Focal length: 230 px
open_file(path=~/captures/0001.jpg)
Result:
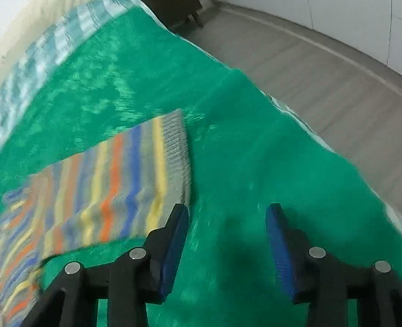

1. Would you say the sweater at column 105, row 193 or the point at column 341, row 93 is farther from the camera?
The point at column 341, row 93, I'd say.
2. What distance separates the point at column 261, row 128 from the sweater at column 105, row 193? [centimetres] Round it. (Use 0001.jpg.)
About 15 centimetres apart.
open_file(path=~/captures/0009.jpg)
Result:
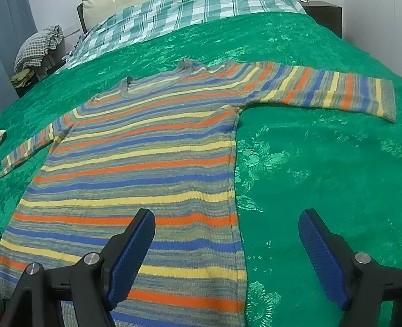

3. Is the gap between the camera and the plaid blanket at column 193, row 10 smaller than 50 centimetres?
No.
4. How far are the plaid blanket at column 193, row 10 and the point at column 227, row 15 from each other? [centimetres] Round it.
Straight line: 27 centimetres.
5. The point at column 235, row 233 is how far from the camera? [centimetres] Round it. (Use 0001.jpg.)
Its depth is about 13 centimetres.
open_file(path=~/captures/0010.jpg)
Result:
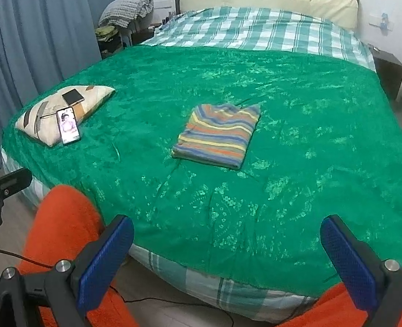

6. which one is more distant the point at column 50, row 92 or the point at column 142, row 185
That would be the point at column 50, row 92.
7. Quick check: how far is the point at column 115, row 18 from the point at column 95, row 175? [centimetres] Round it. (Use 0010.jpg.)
Roughly 219 centimetres in a straight line.
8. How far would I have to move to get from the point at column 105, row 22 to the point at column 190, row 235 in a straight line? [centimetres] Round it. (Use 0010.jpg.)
approx 252 centimetres
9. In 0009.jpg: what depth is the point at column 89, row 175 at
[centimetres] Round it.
Its depth is about 30 centimetres.
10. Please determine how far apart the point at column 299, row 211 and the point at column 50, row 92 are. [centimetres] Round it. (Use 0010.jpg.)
Around 133 centimetres.
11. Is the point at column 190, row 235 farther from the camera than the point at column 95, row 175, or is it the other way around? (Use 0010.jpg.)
The point at column 95, row 175 is further.
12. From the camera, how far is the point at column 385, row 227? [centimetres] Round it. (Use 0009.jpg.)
About 14 centimetres.
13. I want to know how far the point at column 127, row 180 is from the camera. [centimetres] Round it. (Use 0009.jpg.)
Somewhere near 27 centimetres.
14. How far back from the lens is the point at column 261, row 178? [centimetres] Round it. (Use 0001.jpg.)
Roughly 14 centimetres from the viewpoint.
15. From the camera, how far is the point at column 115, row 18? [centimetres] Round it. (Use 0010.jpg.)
Roughly 195 centimetres.
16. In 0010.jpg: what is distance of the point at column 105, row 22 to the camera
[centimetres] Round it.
Somewhere near 198 centimetres.
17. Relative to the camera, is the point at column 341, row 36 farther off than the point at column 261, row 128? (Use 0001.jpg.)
Yes.
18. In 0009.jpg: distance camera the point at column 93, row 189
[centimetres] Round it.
27 centimetres or so.
